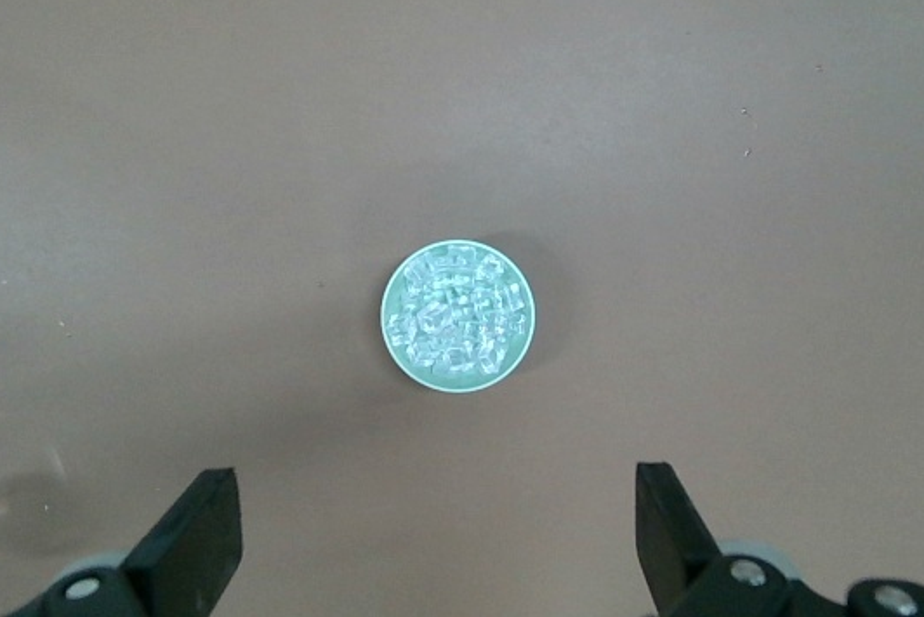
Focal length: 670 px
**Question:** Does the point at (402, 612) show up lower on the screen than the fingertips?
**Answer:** yes

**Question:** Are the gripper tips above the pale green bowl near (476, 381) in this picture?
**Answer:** no

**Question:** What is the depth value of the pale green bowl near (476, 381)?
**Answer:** 23.6 inches

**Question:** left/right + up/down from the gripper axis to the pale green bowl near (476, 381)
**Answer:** 0.4 inches to the right, 4.8 inches down

